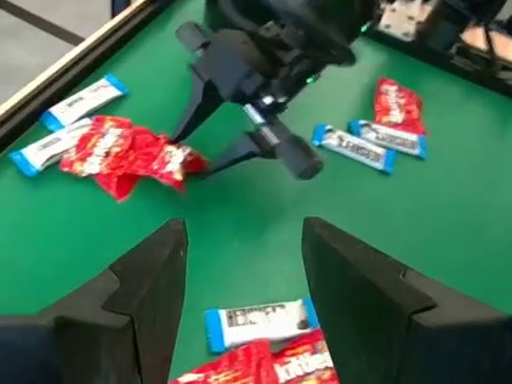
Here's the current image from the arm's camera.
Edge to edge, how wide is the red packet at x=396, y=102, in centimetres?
About 6.3 cm across.
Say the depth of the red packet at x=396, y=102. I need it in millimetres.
I'd estimate 493 mm.
